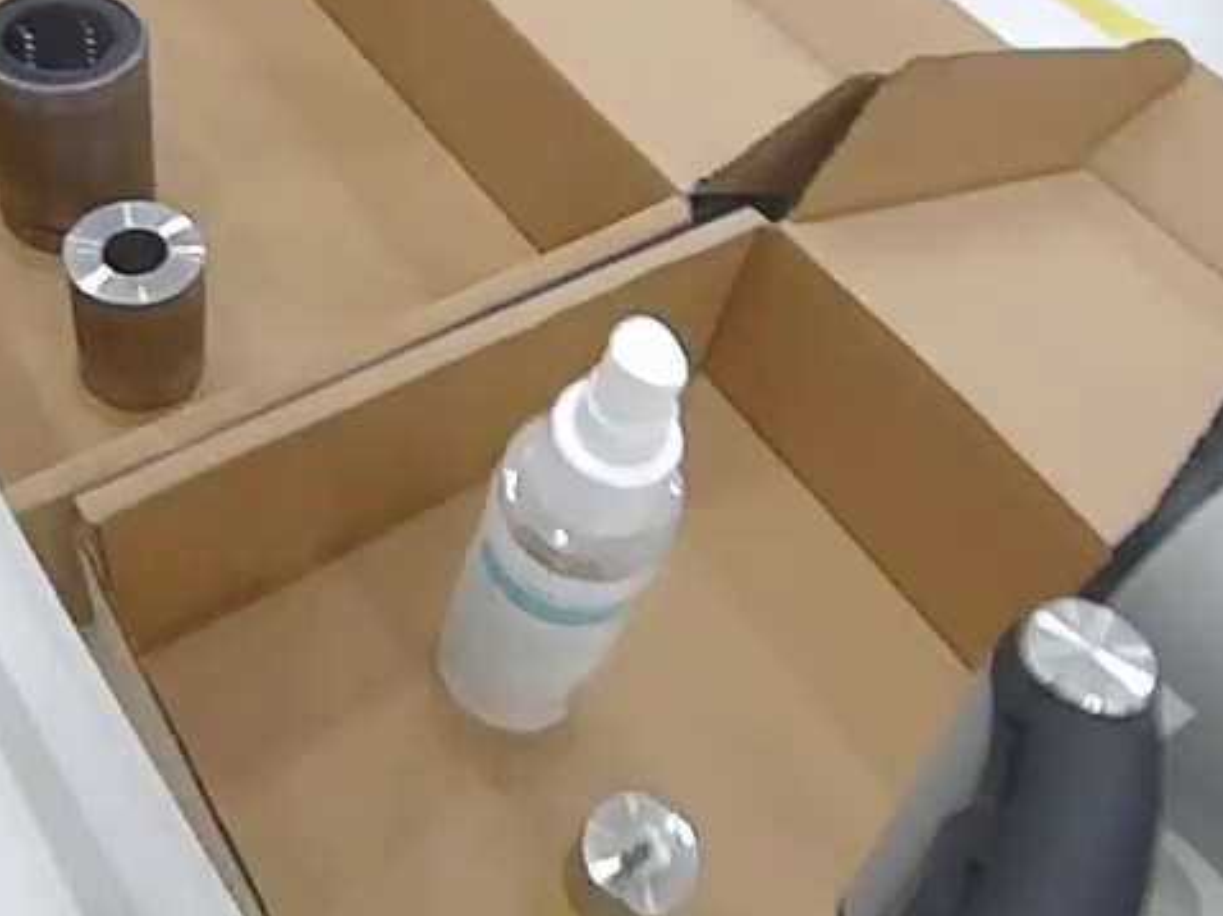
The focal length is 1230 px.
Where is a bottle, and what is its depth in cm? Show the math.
Pixel: (566, 569)
Edge pixels: (486, 493), (665, 555)
Span in pixels = √((665 - 486)² + (555 - 493)²) = 189 px
Real span ≈ 3.9 cm
Depth = focal length · real span / span in pixels = 1230 · 3.9 / 189 = 25.4 cm
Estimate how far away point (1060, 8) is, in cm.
179.3
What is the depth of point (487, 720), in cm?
31.1
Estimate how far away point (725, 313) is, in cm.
38.1
